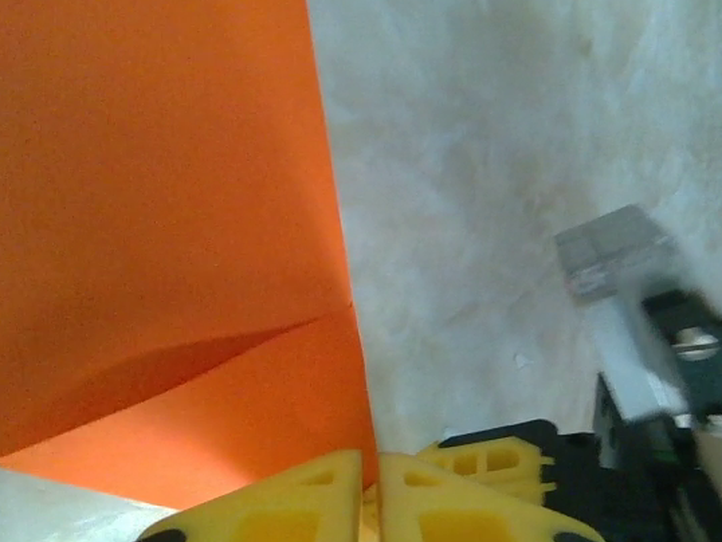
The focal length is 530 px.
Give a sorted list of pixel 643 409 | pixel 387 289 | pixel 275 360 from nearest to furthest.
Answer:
pixel 643 409, pixel 275 360, pixel 387 289

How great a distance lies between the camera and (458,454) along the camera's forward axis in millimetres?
164

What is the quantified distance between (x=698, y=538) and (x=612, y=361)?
0.176 feet

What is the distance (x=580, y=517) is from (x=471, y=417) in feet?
0.282

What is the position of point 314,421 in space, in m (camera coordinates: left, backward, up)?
(0.013, -0.152, -0.044)

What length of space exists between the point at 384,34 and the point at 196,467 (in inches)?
5.42

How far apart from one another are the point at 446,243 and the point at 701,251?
299 mm

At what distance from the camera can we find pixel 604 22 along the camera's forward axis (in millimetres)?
266

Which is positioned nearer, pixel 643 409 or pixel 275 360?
pixel 643 409

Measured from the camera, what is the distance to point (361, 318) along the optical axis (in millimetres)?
167

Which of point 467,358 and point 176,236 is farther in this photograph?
point 467,358

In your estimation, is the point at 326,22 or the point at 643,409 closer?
the point at 643,409

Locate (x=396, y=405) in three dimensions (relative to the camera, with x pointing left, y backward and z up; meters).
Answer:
(-0.012, -0.180, -0.046)

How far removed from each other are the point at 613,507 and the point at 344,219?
0.343ft

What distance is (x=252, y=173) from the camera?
0.451 ft

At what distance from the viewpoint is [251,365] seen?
0.138 m

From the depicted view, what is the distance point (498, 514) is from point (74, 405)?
0.297 ft

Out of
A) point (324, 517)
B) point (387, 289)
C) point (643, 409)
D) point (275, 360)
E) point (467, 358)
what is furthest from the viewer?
point (467, 358)

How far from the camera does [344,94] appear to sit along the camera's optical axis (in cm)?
15.8

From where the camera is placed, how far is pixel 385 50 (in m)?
0.168

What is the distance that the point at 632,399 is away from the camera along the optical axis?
107mm

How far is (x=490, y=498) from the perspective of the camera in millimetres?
71

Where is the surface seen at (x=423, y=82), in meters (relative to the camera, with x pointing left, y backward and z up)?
(-0.021, -0.180, 0.064)
